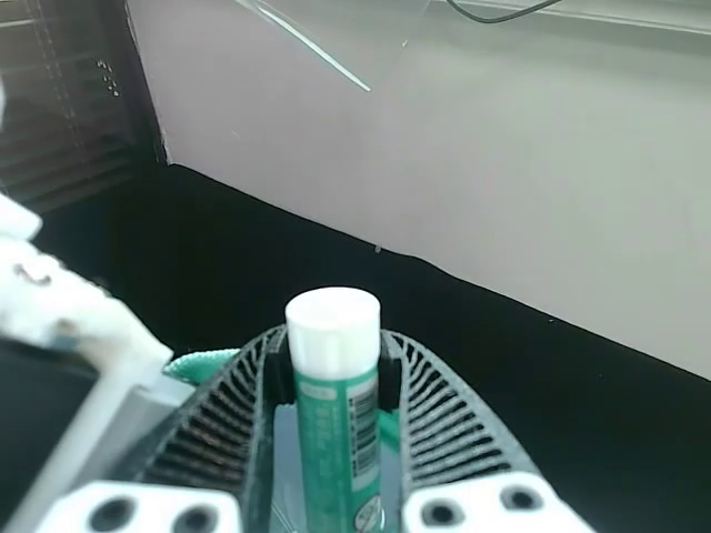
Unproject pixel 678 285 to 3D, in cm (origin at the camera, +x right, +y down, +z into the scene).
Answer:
(32.8, 2.0, 53.1)

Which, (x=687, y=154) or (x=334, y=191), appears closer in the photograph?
(x=687, y=154)

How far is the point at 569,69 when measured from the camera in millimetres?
500

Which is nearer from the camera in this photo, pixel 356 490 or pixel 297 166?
pixel 356 490

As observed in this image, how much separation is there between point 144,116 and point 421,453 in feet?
3.339

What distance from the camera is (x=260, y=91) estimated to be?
0.766 meters

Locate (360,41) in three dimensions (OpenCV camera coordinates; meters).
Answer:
(-0.009, -0.277, 0.619)

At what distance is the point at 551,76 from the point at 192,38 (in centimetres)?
58.7

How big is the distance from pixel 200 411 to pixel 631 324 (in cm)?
58.7

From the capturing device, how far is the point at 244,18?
73.0cm

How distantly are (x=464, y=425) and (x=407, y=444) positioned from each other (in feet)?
0.039

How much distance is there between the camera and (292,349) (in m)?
0.121

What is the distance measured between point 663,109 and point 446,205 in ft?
0.873

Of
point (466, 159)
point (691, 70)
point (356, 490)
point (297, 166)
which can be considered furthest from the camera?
point (297, 166)

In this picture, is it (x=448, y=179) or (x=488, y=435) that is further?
(x=448, y=179)

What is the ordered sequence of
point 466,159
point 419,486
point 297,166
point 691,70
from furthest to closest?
point 297,166 → point 466,159 → point 691,70 → point 419,486

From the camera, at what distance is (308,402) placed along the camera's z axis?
0.392 ft

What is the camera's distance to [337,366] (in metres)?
0.115

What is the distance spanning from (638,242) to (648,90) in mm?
157

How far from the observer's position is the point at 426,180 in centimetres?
66.0

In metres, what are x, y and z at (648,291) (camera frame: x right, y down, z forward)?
(0.308, 0.027, 0.552)

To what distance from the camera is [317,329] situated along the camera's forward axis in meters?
0.114

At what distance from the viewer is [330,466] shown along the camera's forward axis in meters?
0.122
